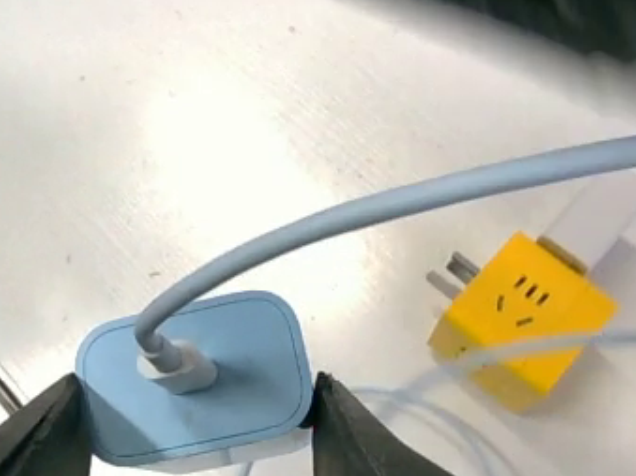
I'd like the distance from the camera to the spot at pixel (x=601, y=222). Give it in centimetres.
37 cm

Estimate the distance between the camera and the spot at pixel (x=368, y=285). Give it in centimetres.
43 cm

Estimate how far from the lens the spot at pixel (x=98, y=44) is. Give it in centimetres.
50 cm

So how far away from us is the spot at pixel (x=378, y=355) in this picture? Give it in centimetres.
42 cm

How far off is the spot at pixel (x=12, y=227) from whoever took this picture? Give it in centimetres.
46 cm

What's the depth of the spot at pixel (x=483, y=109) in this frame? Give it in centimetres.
45 cm

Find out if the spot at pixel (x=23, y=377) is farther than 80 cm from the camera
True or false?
false

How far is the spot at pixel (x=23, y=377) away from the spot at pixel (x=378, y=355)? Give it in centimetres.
21 cm

